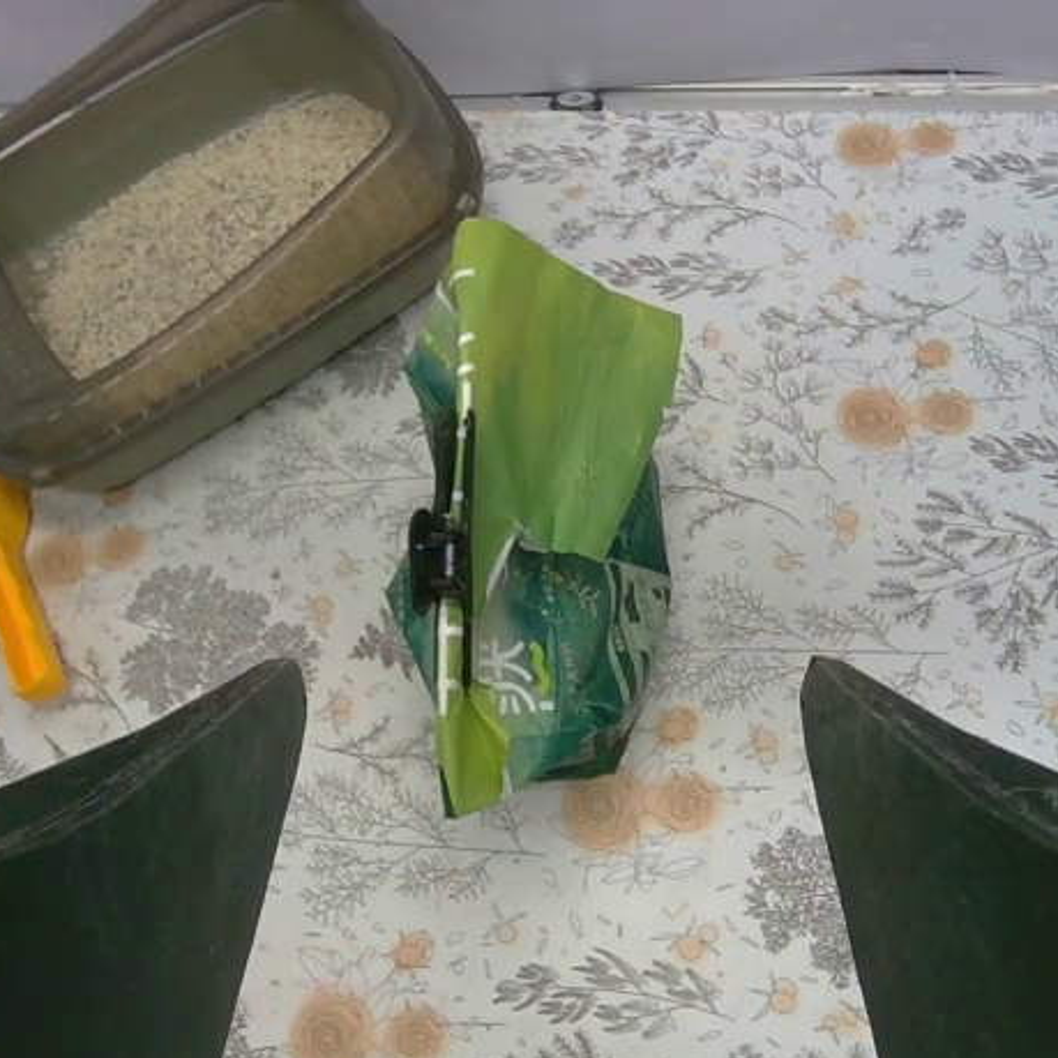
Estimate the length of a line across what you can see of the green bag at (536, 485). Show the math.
True size ≈ 21.8 cm
Endpoints: (513, 787), (555, 256)
Size in pixels = √((555 − 513)² + (787 − 256)²) = 533 px
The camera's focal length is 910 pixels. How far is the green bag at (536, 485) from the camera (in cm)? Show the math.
Distance from the camera = focal length × true size ÷ size in pixels = 910 × 21.8 ÷ 533 = 37.2 cm
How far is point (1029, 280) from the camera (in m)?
0.535
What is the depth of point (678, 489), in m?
0.517
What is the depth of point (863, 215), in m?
0.568
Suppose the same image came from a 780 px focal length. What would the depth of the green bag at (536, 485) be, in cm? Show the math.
Distance from the camera = focal length × true size ÷ size in pixels = 780 × 21.8 ÷ 533 = 31.9 cm
